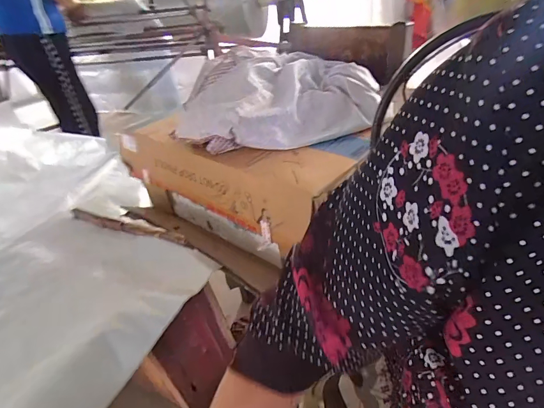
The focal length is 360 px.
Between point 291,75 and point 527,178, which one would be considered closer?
point 527,178

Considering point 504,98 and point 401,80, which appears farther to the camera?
point 401,80

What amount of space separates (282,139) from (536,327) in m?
0.59

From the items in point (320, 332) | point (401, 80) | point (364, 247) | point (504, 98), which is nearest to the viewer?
point (504, 98)

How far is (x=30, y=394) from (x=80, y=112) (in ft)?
5.70

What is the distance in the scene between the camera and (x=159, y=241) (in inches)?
31.08

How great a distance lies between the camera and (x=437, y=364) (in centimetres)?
21.1

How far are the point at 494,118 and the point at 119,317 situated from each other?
64.7cm

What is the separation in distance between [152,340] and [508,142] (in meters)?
0.60

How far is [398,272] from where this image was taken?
0.20 meters

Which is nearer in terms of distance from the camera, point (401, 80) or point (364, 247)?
point (364, 247)

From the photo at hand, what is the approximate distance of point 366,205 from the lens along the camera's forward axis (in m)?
0.22

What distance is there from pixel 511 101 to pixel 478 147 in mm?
23

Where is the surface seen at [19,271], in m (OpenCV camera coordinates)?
(-0.534, 0.143, 0.792)

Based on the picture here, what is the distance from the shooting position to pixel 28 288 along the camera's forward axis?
2.432 feet

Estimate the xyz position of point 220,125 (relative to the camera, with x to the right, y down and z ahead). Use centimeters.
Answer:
(-10.2, -15.8, 72.9)

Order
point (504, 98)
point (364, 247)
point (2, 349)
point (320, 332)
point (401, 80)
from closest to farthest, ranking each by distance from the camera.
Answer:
point (504, 98)
point (364, 247)
point (320, 332)
point (401, 80)
point (2, 349)

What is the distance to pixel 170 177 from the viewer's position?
2.891 ft

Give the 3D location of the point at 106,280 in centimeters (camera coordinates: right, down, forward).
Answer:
(-32.3, 14.9, 72.3)

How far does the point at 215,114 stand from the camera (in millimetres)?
720

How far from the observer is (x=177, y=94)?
223.8cm

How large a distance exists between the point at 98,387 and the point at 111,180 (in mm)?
822

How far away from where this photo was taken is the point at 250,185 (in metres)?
0.68
